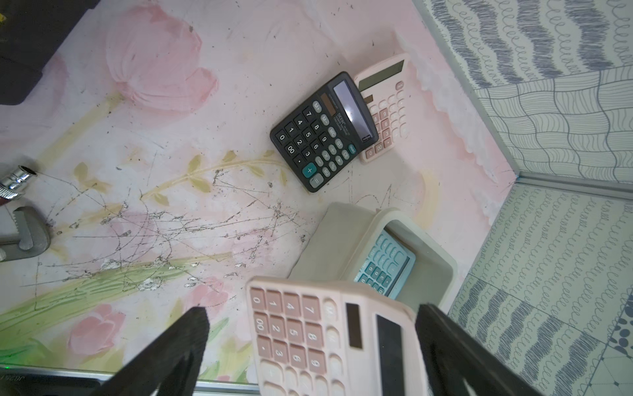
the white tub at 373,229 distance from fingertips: 184 mm
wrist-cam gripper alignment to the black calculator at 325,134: Right 21 mm, up 8 mm
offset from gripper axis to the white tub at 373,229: Right 73 mm, down 68 mm
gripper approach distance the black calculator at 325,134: 286 mm
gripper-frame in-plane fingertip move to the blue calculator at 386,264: Right 124 mm, down 178 mm
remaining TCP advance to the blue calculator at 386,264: 217 mm
